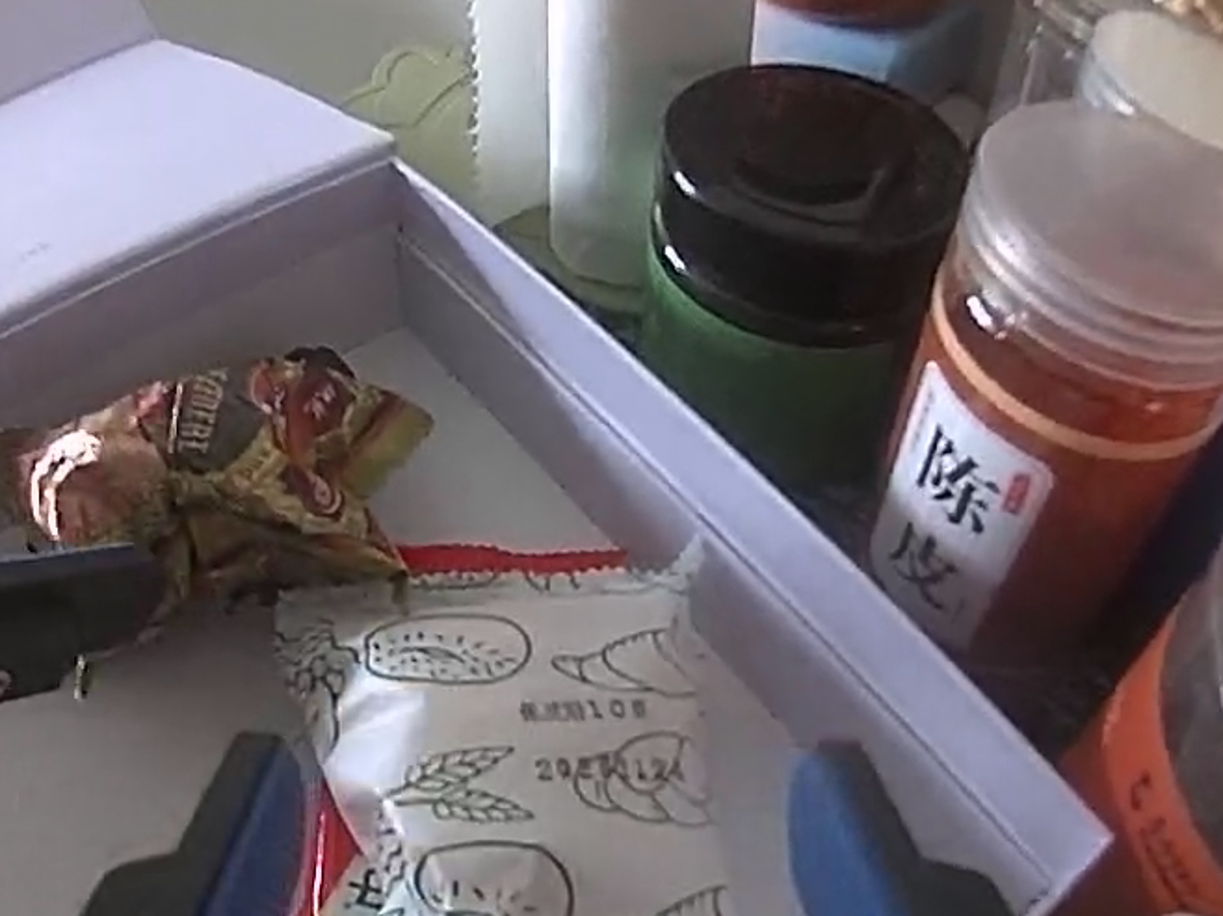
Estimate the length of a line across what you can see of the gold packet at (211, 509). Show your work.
Physical span ≈ 4.4 cm
Opposite edges: (193, 373), (224, 599)
Apparent span = sqrt((224 - 193)^2 + (599 - 373)^2) = 228 px
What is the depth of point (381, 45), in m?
0.54
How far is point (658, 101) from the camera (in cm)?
27.7
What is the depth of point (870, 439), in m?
0.26
